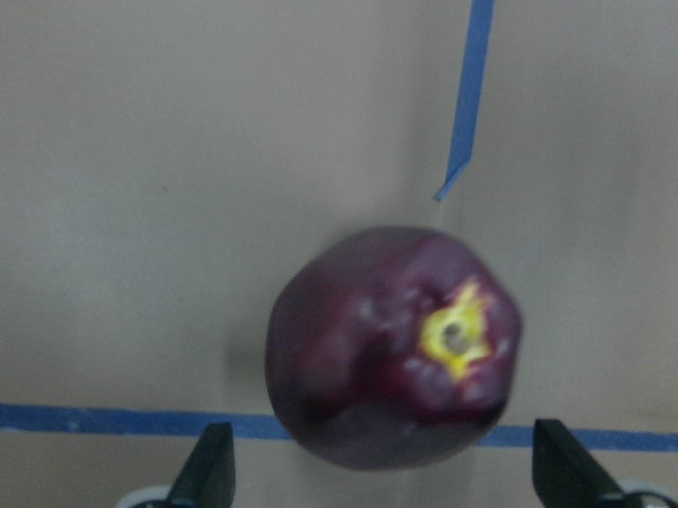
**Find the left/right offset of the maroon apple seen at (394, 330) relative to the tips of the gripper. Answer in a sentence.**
To be in line with the maroon apple seen at (394, 330), the fingertips should slide 3 millimetres to the right.

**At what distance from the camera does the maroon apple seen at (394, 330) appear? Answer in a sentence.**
Measured from the camera, the maroon apple seen at (394, 330) is 144 millimetres away.

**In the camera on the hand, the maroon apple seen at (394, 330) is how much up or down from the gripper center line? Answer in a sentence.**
To line the gripper up with the maroon apple seen at (394, 330) in its own frame, it must move 37 millimetres up.

